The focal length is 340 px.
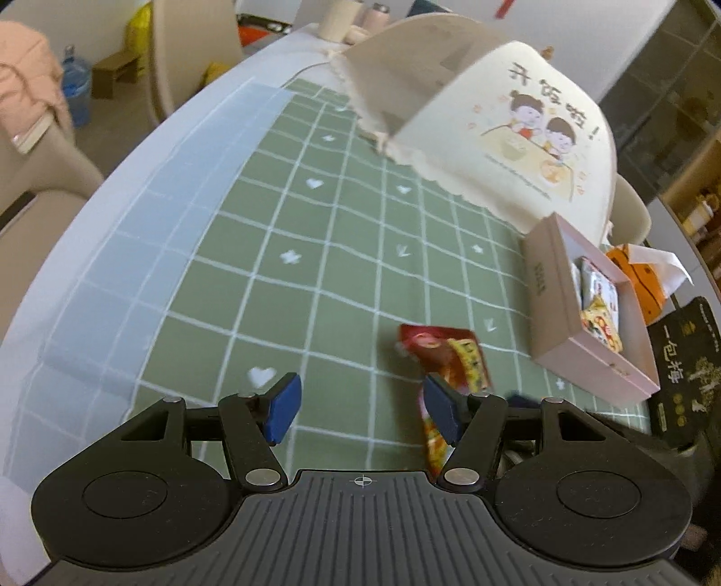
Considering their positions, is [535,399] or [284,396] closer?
[284,396]

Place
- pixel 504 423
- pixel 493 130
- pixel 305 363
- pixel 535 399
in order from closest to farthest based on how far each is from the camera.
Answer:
1. pixel 504 423
2. pixel 305 363
3. pixel 535 399
4. pixel 493 130

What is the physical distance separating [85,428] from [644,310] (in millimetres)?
728

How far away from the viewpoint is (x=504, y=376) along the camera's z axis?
27.9 cm

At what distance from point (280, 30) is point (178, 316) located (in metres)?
3.557

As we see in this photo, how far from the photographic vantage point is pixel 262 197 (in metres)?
0.279

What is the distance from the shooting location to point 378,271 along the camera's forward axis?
284 mm

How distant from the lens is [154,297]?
19.3cm

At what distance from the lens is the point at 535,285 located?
13.96 inches

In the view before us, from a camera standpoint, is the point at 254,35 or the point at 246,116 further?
the point at 254,35

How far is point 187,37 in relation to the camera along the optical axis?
0.593 m

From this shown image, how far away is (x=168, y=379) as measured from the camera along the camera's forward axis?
17.0 centimetres

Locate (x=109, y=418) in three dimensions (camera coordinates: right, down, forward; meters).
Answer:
(-0.141, 0.067, 0.141)

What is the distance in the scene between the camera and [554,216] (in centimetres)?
37.2

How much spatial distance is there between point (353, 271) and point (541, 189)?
33.2cm

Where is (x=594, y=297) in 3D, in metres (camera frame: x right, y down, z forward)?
(0.307, -0.002, 0.369)

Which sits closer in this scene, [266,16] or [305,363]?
[305,363]

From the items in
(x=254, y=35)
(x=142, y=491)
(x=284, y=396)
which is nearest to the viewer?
(x=142, y=491)

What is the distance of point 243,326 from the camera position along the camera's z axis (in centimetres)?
21.0

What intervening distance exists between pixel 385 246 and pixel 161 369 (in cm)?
21.2

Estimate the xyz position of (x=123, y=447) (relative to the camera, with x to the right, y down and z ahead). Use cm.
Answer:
(-5.9, 3.7, 6.2)

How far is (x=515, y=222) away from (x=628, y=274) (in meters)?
0.260

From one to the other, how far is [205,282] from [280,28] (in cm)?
354.4
